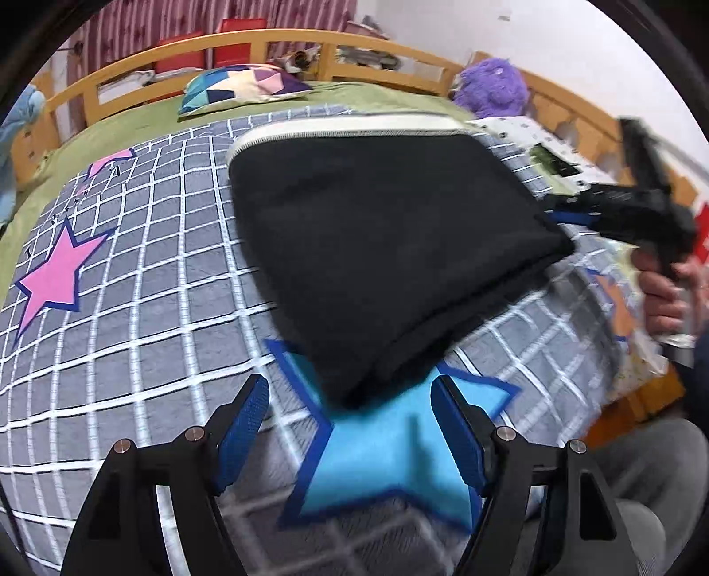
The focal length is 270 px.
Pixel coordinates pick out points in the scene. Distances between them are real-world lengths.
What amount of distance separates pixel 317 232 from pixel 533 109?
4.637ft

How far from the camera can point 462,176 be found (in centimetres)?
23.3

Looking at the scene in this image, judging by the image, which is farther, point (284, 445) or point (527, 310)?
point (527, 310)

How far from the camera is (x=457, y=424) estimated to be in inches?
3.26

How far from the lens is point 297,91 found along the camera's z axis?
56.3 cm

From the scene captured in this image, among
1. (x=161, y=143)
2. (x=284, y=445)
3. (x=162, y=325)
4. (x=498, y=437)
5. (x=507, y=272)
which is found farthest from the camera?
(x=161, y=143)

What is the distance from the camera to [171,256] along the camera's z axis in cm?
19.6

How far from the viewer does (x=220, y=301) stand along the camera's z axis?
0.586 ft

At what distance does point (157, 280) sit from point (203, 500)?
7.56 inches

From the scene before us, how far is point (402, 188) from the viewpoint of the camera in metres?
0.213

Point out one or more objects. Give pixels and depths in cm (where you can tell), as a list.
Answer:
- grey checked blanket [146, 283]: 17.6 cm
- black pants [380, 239]: 18.0 cm
- purple plush toy [492, 89]
- patterned pillow [243, 87]: 49.5 cm

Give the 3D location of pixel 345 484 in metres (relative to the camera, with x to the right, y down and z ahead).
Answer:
(-0.002, 0.091, 0.121)

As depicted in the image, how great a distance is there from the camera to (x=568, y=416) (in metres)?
0.155

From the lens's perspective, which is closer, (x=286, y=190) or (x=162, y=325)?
(x=162, y=325)

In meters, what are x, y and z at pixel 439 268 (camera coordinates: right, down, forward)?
(0.058, -0.026, 0.169)

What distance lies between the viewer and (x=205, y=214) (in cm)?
23.4

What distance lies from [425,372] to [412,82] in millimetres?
1386

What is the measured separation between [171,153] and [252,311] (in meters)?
0.325
